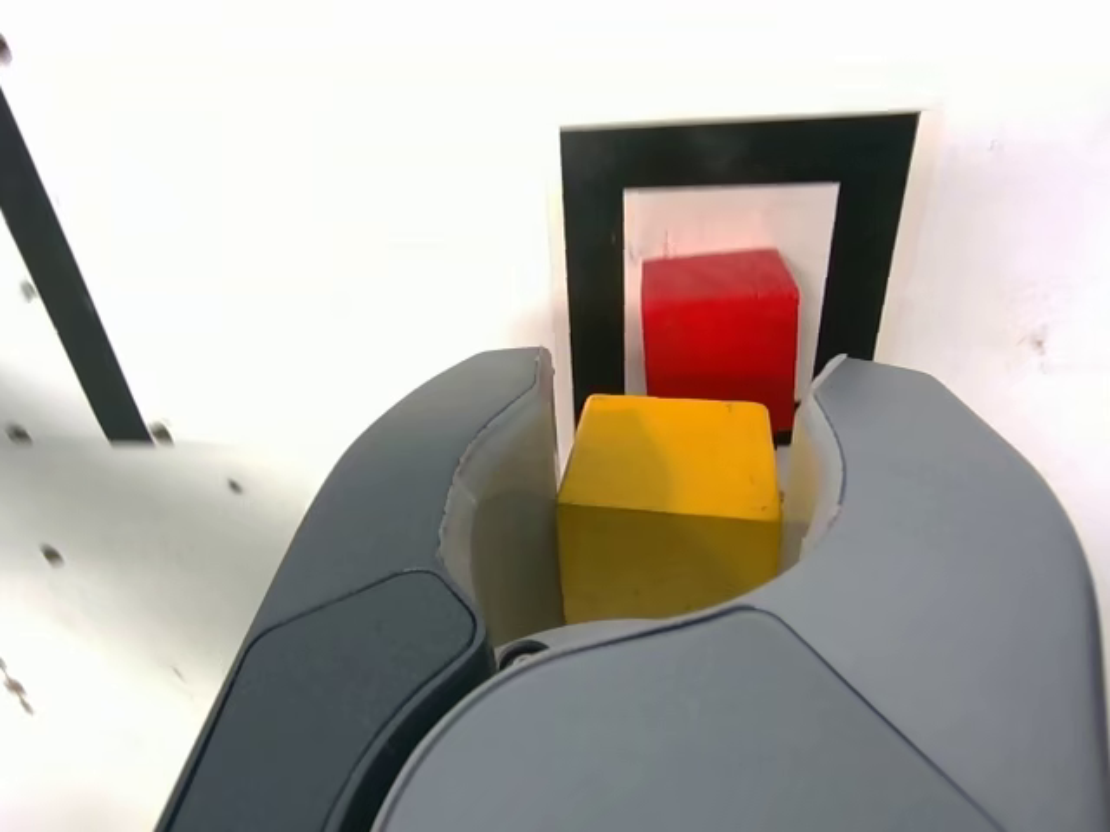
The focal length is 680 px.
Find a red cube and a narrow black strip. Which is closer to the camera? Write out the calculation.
Red cube: at (718, 312), depth ~ 17.3 cm
Narrow black strip: at (97, 368), depth ~ 25.4 cm
Depths: 17.3 < 25.4
Answer: red cube
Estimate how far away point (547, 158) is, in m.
0.198
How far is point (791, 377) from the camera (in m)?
0.178
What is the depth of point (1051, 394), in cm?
21.5
